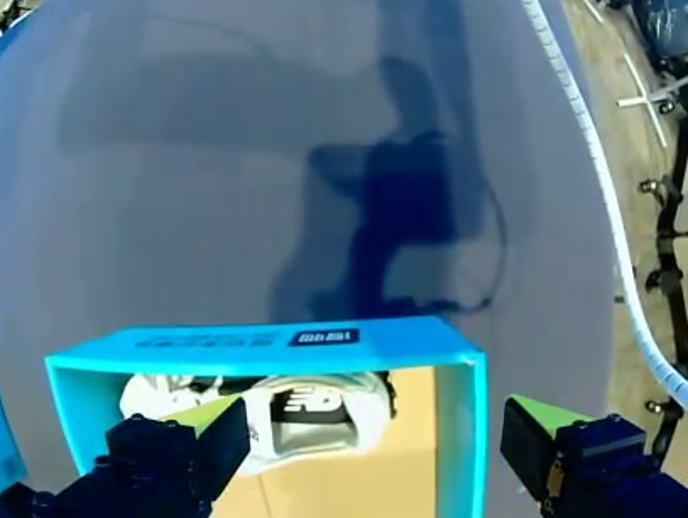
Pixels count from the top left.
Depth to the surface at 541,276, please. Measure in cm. 35.1 centimeters
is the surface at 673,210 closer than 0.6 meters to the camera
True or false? False
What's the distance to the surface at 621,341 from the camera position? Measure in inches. 43.8 inches
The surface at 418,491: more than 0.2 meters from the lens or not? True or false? True
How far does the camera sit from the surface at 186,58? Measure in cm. 36.7 centimeters
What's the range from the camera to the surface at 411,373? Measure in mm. 355 millimeters
